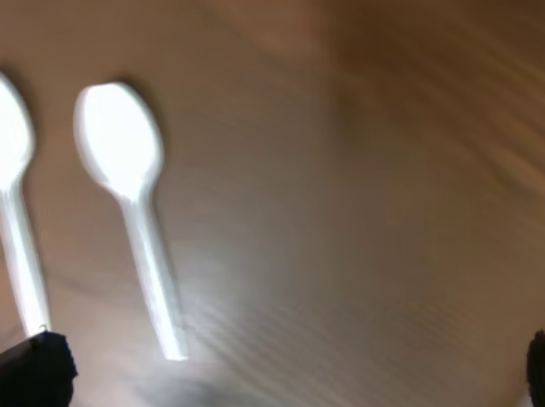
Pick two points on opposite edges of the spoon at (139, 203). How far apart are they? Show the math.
True size ≈ 15.8 cm
Edge pixels: (100, 86), (184, 338)
Size in the image = √((184 - 100)² + (338 - 86)²) = 266 px
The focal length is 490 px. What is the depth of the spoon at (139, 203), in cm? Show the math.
Distance from the camera = focal length · true size / size in the image = 490 · 15.8 / 266 = 29.1 cm
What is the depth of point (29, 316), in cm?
29.8
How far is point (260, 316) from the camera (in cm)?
29.4
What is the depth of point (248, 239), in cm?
29.1
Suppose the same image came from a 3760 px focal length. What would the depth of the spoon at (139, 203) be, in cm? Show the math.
Distance from the camera = focal length · true size / size in the image = 3760 · 15.8 / 266 = 223.3 cm
